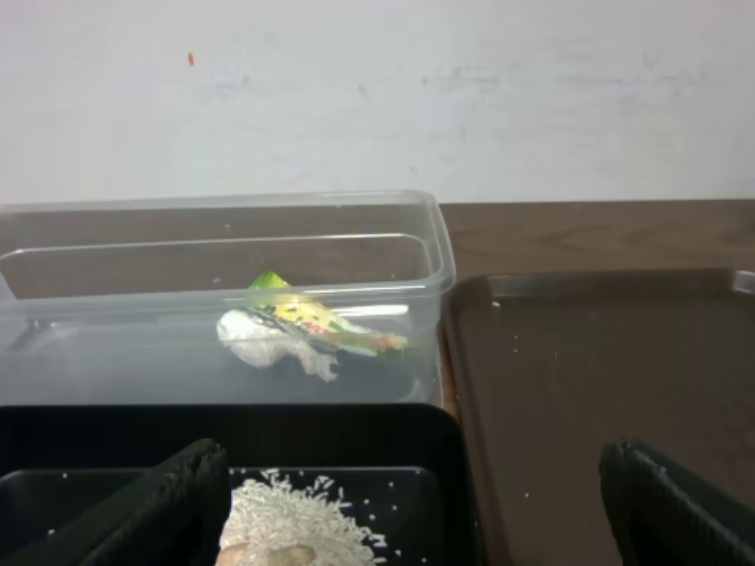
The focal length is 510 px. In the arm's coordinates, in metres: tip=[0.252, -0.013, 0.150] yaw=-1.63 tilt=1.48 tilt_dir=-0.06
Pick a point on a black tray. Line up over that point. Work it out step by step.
Black tray: at (22, 464)
Spot straight below the gripper: below the image
Gap right in the image ≈ -0.217 m
Gap up in the image ≈ 0.127 m
Image right, in the arm's axes = (cos(yaw), sin(yaw)) = (cos(-1.63), sin(-1.63)) = (-0.059, -0.998)
Image up, in the arm's axes = (-sin(yaw), cos(yaw)) = (0.998, -0.059)
Move = gap right × image right + gap up × image up = -0.217 × (-0.059, -0.998) + 0.127 × (0.998, -0.059) = (0.140, 0.209) m
New position = tip + move = (0.252, -0.013) + (0.140, 0.209) = (0.392, 0.196) m
Distance to move = √(0.140² + 0.209²) = 0.252 m
Lined up to begin with (within 0.02 m)? 0.252 ≥ 0.02, so no
